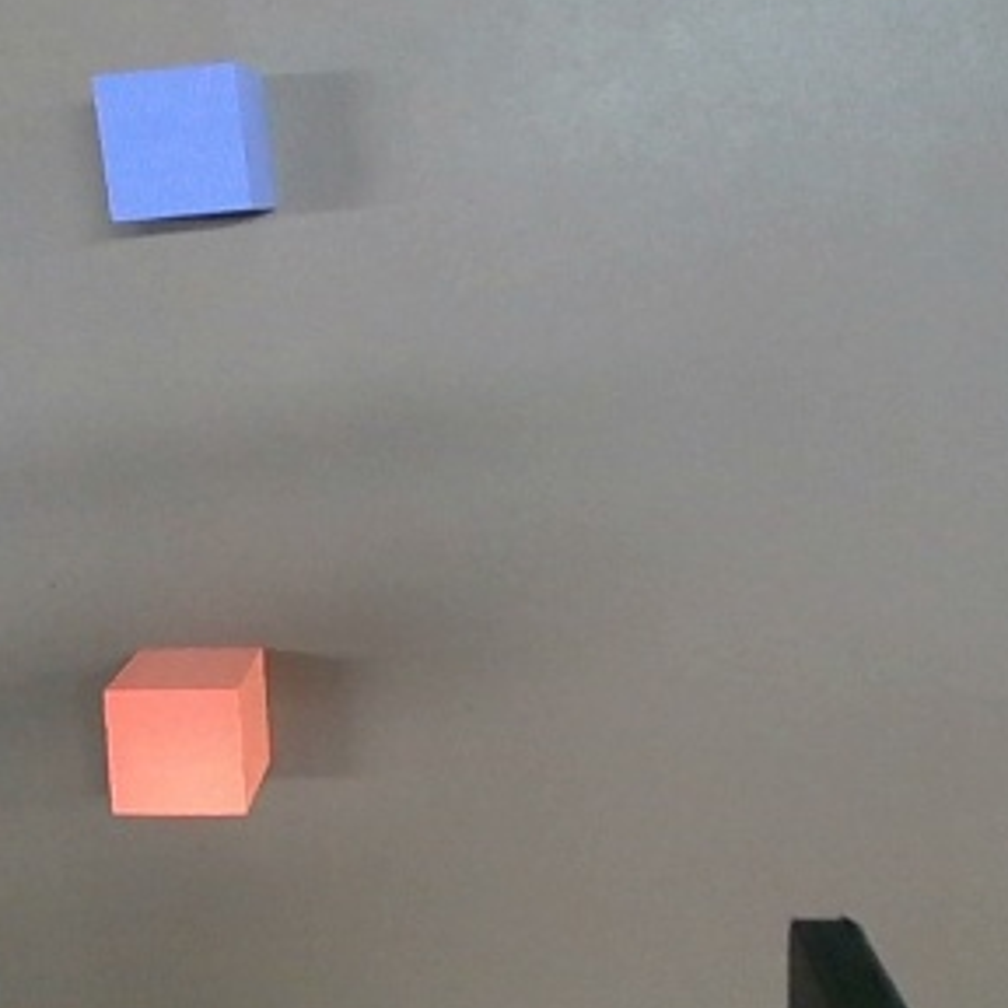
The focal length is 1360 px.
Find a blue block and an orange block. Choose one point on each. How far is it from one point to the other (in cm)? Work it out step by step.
Blue block: at (180, 131), depth ≈ 56.4 cm
Orange block: at (187, 708), depth ≈ 60.9 cm
Difference across the image ≈ 24.9 cm
Depth difference = 60.9 − 56.4 = 4.5 cm
Distance = √(difference across the image² + depth difference²) = √(24.9² + 4.5²) = 25.3 cm
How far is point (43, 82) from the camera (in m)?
0.62
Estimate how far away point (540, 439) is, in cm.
64.1
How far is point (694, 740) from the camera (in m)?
0.67
